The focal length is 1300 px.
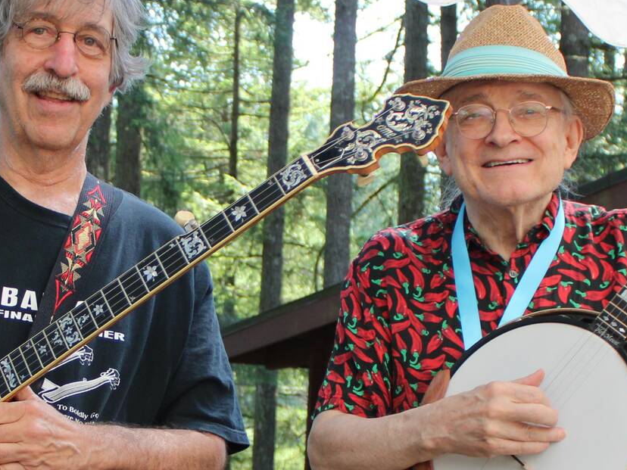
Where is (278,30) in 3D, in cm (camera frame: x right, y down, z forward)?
(-54, -309, 1986)

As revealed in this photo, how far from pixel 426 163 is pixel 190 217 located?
52.7 feet

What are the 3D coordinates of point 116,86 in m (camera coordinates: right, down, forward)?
(-0.44, -0.33, 2.90)

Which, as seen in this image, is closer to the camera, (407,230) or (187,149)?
(407,230)

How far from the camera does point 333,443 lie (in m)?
2.59

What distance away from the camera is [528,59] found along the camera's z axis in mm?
2789

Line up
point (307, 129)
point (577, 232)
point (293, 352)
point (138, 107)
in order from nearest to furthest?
point (577, 232), point (293, 352), point (138, 107), point (307, 129)

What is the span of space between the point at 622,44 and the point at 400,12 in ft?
65.9

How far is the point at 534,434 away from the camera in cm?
235

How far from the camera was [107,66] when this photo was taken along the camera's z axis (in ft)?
9.26

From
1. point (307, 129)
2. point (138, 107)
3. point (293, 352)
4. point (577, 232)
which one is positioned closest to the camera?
point (577, 232)

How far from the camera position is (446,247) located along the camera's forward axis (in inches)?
112

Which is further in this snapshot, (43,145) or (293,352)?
(293,352)

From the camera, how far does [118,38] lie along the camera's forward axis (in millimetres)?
2855

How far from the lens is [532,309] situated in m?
2.63

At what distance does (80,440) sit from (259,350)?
10.9m

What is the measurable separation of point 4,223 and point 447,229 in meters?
0.96

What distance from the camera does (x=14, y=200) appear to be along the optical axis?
275cm

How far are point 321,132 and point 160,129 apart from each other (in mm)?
14069

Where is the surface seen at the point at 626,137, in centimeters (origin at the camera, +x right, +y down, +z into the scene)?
(417, -130, 1741)

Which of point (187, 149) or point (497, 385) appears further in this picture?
point (187, 149)

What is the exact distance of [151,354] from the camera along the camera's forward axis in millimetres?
2788

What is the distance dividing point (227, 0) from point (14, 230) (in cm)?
1531
